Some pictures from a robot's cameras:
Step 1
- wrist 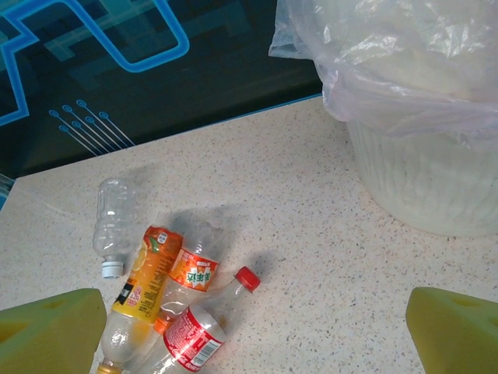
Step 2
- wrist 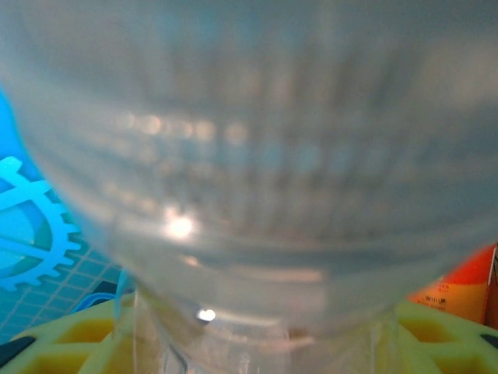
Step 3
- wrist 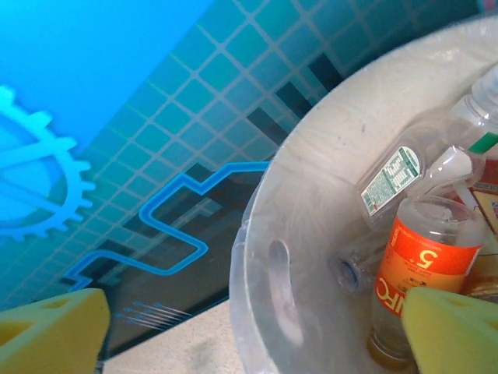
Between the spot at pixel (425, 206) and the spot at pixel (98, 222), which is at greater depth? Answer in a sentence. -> That would be the spot at pixel (98, 222).
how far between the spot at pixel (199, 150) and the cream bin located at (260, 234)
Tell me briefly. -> Estimated: 163 mm.
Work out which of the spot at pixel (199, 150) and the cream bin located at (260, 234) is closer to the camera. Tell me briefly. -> Should be the cream bin located at (260, 234).
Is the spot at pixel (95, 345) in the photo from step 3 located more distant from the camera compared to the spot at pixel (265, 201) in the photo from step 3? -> no
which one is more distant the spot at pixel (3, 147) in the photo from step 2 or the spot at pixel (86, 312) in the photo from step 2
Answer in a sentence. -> The spot at pixel (3, 147) in the photo from step 2 lies farther out.
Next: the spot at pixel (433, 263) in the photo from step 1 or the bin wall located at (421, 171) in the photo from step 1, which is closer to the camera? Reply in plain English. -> The bin wall located at (421, 171) in the photo from step 1, it seems.
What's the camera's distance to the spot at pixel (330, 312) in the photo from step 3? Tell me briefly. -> 281 mm.
